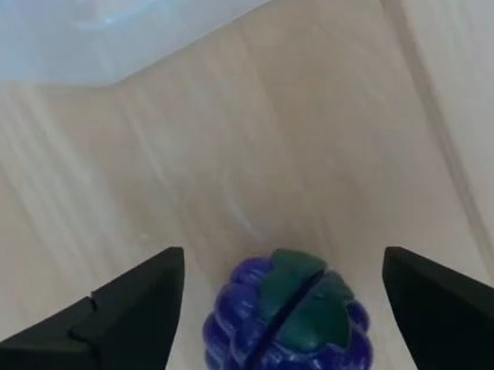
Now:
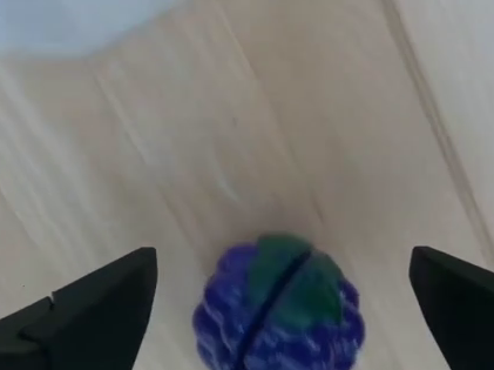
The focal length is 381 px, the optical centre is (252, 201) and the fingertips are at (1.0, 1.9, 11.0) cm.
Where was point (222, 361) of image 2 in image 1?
out of view
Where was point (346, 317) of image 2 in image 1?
[354, 340]
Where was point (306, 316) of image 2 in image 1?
[315, 336]
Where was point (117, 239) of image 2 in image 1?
[128, 248]
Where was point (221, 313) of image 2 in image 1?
[232, 325]
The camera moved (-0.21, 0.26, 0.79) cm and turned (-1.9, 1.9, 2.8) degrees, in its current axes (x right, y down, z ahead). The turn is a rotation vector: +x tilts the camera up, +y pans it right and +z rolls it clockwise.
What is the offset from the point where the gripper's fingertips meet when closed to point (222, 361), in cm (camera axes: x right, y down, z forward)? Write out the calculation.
In image 1: out of view, so can't triangulate
Estimated depth ≈ 11.1 cm
Right of the camera = (x - centre x) × depth / focal length = (222 - 252) × 11.1 / 381 = -0.9 cm
Down from the camera = (y - centre y) × depth / focal length = (361 - 201) × 11.1 / 381 = 4.7 cm
From the fingertips = (right, down, depth) - fingertips = (-0.9, 4.7, 11.1) - (1.0, 1.9, 11.0) = (-1.9, 2.8, 0.1) cm
Between the fingers? no
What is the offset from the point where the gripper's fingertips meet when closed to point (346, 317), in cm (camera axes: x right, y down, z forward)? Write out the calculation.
In image 1: (354, 340)
Lens distortion: small
With the camera's turn undone = (354, 340) rotated by (1.9, -1.9, -2.8) degrees = (346, 320)
Parallax in y = 320 - 317 = 3 px, too small to triangulate
Estimated depth ≈ 11.1 cm
Right of the camera = (x - centre x) × depth / focal length = (346 - 252) × 11.1 / 381 = 2.7 cm
Down from the camera = (y - centre y) × depth / focal length = (317 - 201) × 11.1 / 381 = 3.4 cm
From the fingertips = (right, down, depth) - fingertips = (2.7, 3.4, 11.1) - (1.0, 1.9, 11.0) = (1.7, 1.5, 0.1) cm
Between the fingers? maybe
